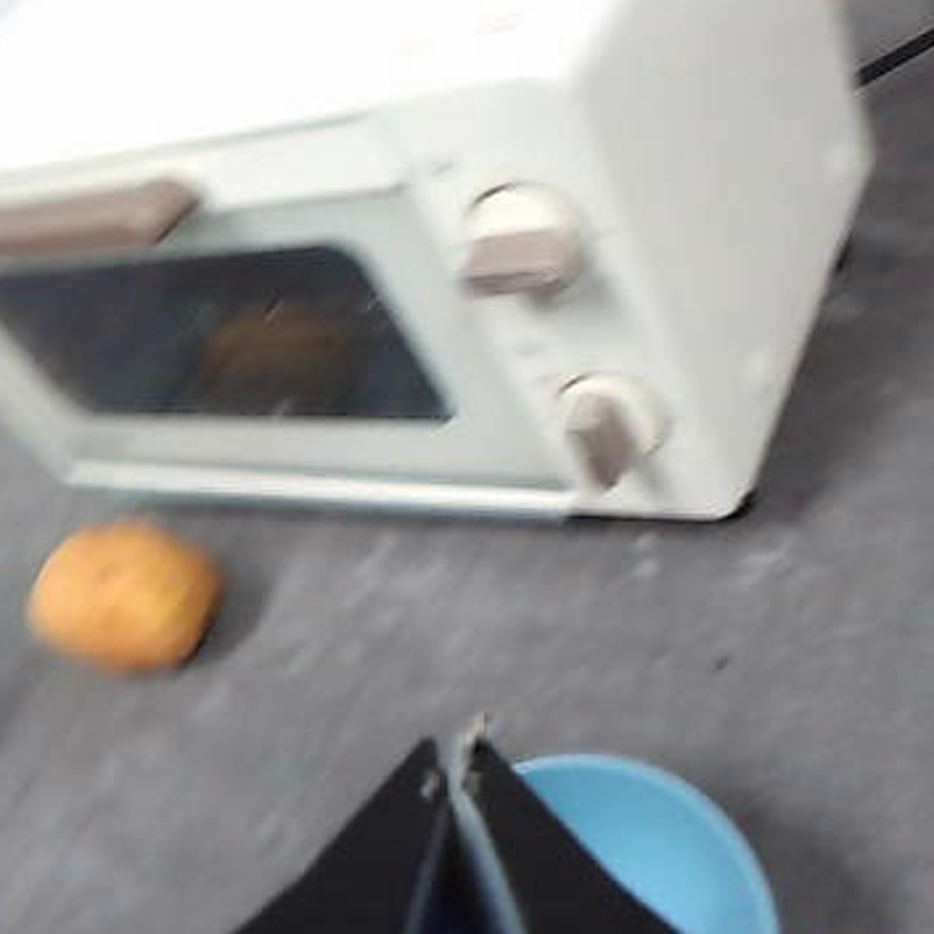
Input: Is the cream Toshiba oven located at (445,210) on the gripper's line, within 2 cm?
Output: no
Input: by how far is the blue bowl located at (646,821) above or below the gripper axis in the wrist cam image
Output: down 12.8 cm
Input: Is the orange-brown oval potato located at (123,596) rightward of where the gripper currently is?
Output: no
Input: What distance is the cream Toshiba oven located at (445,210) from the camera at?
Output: 35.1 cm
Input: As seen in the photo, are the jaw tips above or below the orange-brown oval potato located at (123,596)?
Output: below
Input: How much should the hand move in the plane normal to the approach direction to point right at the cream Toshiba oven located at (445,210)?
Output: left 0.1 cm, up 3.5 cm
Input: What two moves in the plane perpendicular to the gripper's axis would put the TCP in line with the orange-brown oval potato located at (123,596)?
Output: left 13.4 cm, down 12.7 cm
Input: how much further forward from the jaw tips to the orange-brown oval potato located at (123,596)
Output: 33.2 cm
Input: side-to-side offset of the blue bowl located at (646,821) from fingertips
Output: right 5.6 cm
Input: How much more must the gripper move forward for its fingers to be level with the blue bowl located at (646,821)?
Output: 17.5 cm
